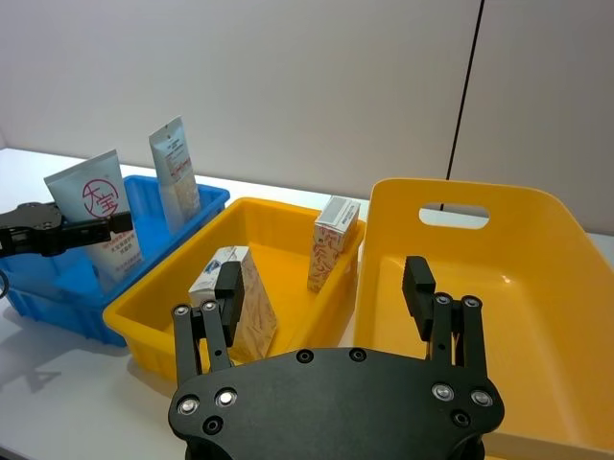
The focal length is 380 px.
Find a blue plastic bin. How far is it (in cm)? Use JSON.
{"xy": [56, 291], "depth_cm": 35.4}
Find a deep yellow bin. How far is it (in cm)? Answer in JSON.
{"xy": [542, 280], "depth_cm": 40.9}
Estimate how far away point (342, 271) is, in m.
0.38
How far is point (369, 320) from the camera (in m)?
0.41
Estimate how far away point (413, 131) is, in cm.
57.0
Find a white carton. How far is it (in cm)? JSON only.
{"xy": [336, 222], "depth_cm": 38.9}
